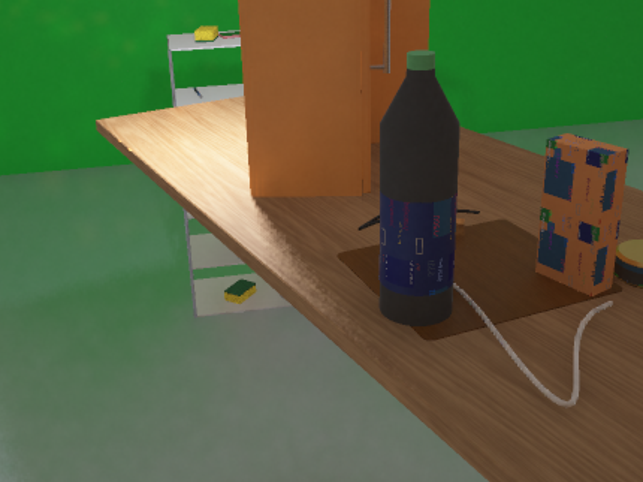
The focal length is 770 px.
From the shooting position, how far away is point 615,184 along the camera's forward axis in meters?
0.917

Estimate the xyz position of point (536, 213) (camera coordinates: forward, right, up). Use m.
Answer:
(1.215, 0.334, 0.044)

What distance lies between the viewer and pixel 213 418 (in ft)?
7.328

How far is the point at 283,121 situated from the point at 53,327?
1781mm

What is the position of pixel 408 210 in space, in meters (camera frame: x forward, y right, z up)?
(0.854, 0.096, 0.034)

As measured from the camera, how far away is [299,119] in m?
1.249

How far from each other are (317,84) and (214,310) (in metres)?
1.683

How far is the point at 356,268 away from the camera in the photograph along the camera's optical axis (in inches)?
41.41

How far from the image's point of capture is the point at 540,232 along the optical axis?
1.004m

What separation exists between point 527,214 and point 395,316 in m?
0.395

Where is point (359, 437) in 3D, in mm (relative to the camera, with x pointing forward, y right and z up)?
(2146, 103, -536)

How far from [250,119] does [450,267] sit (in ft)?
1.627

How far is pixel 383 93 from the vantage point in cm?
151.8

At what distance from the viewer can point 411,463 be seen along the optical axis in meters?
2.051

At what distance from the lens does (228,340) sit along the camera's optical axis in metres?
2.611

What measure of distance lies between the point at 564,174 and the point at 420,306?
24.3 cm

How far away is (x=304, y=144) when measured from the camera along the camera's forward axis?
4.156 feet
